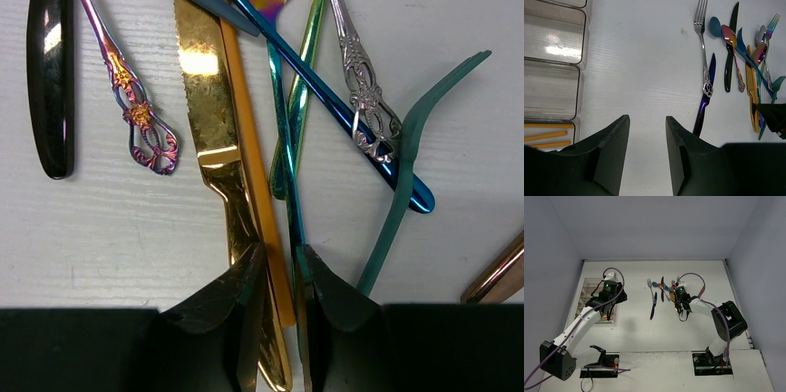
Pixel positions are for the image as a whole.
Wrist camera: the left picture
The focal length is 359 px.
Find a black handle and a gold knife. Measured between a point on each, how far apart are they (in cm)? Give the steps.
Black handle: pixel (50, 75), depth ≈ 14.2 cm
Gold knife: pixel (208, 122), depth ≈ 14.5 cm
Difference across the image ≈ 6.6 cm
Depth difference = 14.5 - 14.2 = 0.3 cm
Straight-line distance = sqrt(difference across the image^2 + depth difference^2) = sqrt(6.6^2 + 0.3^2) = 6.6 cm
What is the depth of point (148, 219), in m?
0.155
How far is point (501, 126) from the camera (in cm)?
14.7
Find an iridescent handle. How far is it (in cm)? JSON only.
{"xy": [129, 103], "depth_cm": 14.7}
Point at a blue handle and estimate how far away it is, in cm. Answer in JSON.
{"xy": [333, 103], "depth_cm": 14.2}
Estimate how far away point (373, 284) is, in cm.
15.3
